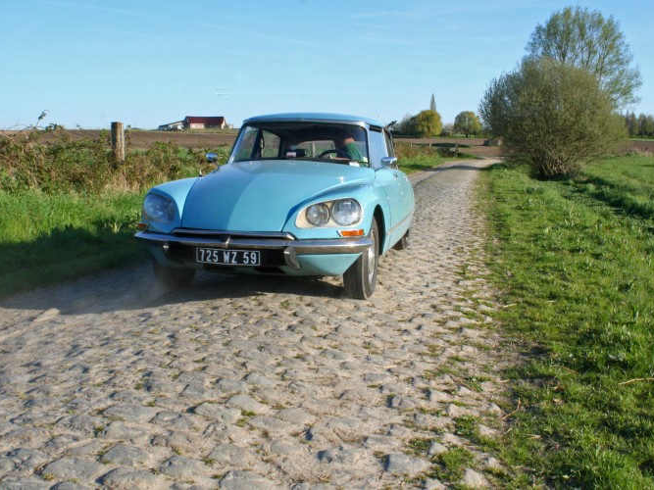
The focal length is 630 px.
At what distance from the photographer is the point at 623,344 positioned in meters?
4.53

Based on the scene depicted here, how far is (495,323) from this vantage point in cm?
526

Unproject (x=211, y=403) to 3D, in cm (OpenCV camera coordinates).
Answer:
(-63, 86, 344)

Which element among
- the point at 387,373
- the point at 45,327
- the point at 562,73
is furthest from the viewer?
the point at 562,73

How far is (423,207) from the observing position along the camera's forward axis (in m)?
15.1

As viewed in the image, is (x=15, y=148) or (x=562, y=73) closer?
(x=15, y=148)

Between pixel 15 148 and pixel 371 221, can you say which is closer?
pixel 371 221

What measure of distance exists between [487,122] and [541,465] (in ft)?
122

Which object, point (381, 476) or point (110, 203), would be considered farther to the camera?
point (110, 203)

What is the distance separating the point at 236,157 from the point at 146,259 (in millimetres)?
2040

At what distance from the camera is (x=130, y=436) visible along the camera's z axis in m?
3.01

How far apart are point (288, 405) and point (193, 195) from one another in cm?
274

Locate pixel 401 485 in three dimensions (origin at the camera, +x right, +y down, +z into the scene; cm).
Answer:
(32, 103, 268)

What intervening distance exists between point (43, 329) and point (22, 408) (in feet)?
5.72

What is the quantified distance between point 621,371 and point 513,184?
19436mm

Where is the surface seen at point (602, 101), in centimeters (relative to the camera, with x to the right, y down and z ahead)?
(1412, -736, 3202)

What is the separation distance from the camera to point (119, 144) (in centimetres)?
1284

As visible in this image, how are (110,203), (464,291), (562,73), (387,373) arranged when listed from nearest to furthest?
1. (387,373)
2. (464,291)
3. (110,203)
4. (562,73)

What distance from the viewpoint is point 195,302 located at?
564 cm

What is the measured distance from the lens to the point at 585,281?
21.9 ft

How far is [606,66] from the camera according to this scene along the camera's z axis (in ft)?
183

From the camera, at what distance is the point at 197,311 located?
5.33 m

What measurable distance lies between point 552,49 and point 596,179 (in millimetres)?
31606
